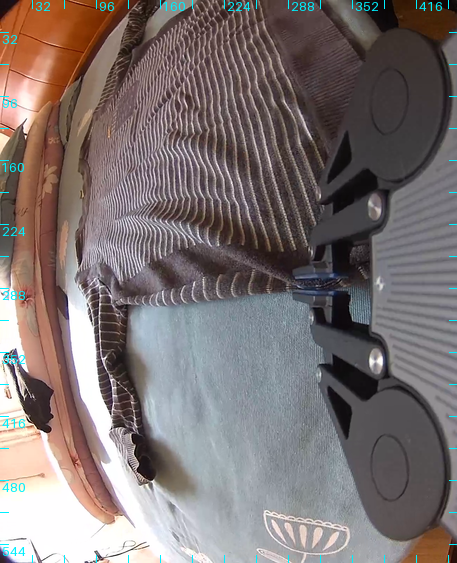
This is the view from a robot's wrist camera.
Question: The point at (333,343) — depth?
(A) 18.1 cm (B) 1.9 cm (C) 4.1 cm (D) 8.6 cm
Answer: (D) 8.6 cm

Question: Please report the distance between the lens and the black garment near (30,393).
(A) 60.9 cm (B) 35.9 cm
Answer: (A) 60.9 cm

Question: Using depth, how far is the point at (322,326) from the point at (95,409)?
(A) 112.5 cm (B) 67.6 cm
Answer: (B) 67.6 cm

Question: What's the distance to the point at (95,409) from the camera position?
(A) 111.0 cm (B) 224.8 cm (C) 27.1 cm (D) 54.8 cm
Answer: (D) 54.8 cm

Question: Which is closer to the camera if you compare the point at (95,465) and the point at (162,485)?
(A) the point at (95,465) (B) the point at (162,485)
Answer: (B) the point at (162,485)

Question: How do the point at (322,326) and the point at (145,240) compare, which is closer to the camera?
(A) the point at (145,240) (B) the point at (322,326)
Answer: (B) the point at (322,326)

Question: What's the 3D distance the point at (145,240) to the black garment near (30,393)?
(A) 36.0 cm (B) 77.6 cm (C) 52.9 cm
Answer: (B) 77.6 cm

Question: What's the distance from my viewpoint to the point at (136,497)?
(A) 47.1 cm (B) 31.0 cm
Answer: (A) 47.1 cm

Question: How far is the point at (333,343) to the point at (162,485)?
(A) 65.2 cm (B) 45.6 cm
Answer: (B) 45.6 cm

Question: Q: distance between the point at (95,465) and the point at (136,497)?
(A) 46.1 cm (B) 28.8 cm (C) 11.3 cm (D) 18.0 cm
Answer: (A) 46.1 cm

